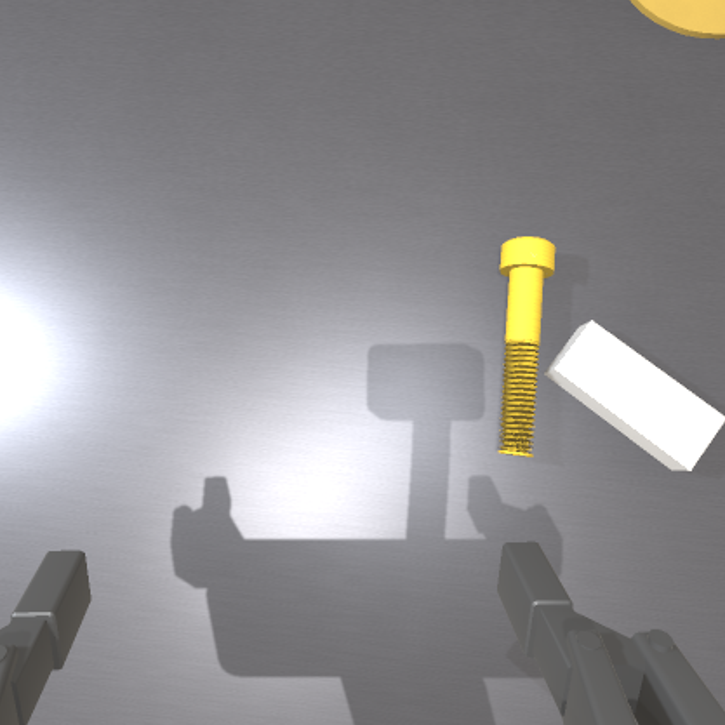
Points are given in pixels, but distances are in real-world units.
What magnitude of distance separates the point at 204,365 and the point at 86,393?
2.37 inches

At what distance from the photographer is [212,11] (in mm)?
326

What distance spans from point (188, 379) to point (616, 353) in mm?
202

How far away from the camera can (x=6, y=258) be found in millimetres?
302

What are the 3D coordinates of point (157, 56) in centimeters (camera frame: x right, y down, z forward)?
(-11.5, -17.2, 32.1)

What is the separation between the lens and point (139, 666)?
0.907ft

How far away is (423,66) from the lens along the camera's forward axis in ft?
1.062

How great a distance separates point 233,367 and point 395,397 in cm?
8.1

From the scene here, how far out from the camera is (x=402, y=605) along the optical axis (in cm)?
28.4

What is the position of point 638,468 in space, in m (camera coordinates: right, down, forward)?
(0.128, 0.049, 0.295)

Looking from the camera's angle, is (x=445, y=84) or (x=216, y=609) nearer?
(x=216, y=609)

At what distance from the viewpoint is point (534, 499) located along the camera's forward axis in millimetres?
292

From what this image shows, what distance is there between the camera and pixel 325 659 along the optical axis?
279 millimetres

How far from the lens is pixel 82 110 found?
315 mm

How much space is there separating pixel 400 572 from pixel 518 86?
0.844 feet

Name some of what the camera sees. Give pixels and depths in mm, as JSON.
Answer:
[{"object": "block", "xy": [635, 397], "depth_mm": 282}, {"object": "bolt", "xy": [522, 336], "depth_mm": 283}]
